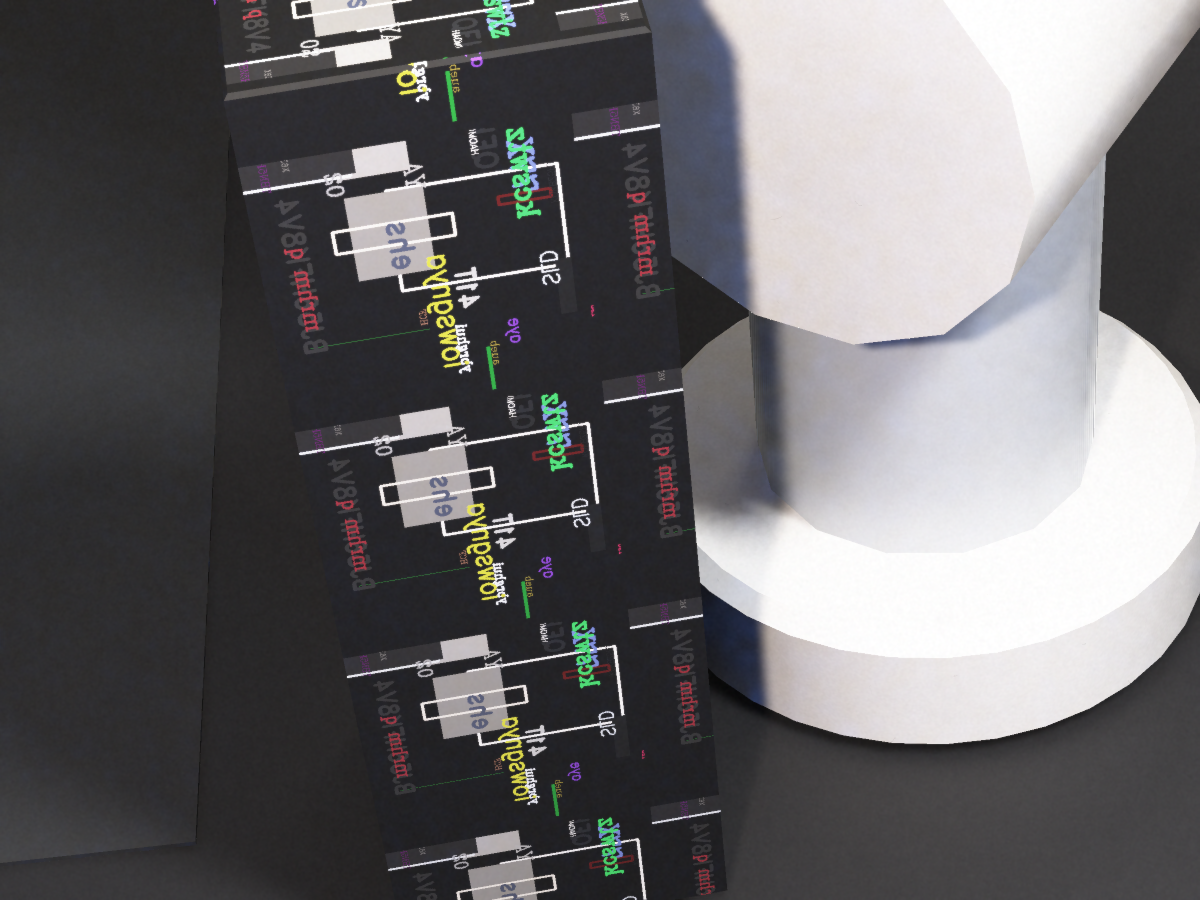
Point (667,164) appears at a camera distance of 21.4 inches.
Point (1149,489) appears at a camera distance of 24.2 inches.
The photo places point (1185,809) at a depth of 23.4 inches.
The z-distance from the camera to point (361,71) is 17.4 inches.
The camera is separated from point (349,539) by 19.9 inches.
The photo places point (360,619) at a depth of 20.4 inches.
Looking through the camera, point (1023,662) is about 23.4 inches away.
